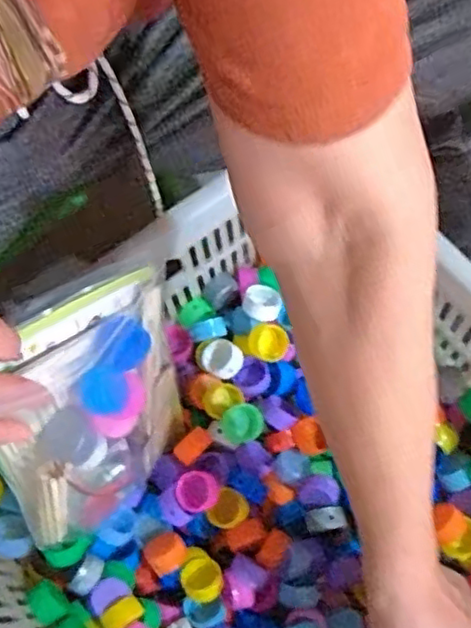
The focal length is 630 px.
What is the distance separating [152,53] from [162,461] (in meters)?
0.305

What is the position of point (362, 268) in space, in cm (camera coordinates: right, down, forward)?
(5.9, -2.1, 29.7)

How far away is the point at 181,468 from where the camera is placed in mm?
527

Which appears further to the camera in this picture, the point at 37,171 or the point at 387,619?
the point at 37,171

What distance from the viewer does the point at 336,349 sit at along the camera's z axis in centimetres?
31.7

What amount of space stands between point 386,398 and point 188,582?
0.914 feet

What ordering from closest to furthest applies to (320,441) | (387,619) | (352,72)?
(352,72)
(387,619)
(320,441)

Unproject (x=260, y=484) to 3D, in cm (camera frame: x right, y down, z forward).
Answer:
(2.1, 14.3, 51.8)

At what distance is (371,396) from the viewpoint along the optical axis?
0.319 metres

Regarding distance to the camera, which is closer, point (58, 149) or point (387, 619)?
point (387, 619)

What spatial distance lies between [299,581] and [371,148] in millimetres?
365

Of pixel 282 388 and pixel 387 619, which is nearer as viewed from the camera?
pixel 387 619

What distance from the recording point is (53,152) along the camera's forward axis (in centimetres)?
41.2

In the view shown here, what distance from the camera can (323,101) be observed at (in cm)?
24.8

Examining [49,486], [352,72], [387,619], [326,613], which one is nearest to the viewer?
[352,72]

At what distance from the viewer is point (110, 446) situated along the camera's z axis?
437 millimetres

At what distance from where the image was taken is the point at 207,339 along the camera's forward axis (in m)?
0.575

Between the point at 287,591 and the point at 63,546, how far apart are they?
18.1cm

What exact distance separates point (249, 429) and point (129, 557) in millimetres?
144

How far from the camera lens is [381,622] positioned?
1.224 feet

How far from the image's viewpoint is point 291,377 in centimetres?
55.6

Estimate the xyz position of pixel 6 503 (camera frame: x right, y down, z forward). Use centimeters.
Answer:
(-18.5, 15.4, 51.2)

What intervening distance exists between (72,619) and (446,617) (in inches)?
10.93
